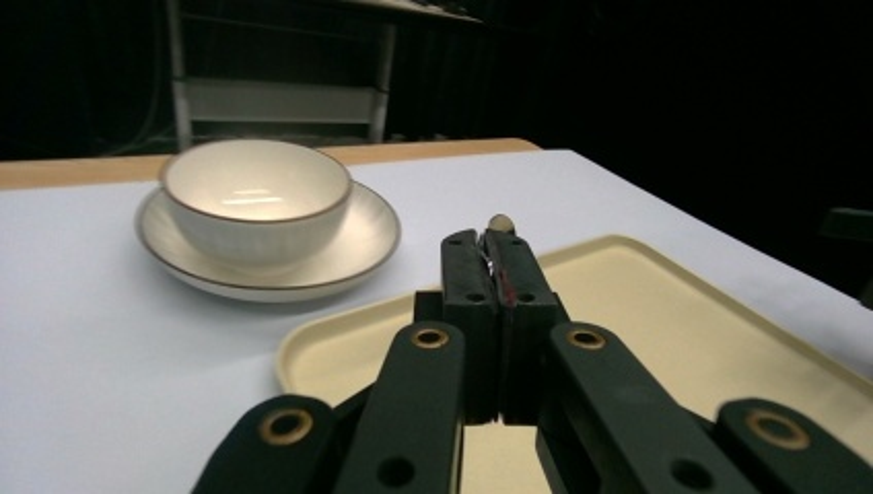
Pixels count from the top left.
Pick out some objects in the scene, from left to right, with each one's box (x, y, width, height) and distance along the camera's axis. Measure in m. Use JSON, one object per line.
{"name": "white saucer plate", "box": [136, 183, 265, 120], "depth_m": 0.358}
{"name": "white bowl", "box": [161, 140, 191, 130], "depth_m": 0.318}
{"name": "beige plastic tray", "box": [276, 237, 597, 257], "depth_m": 0.350}

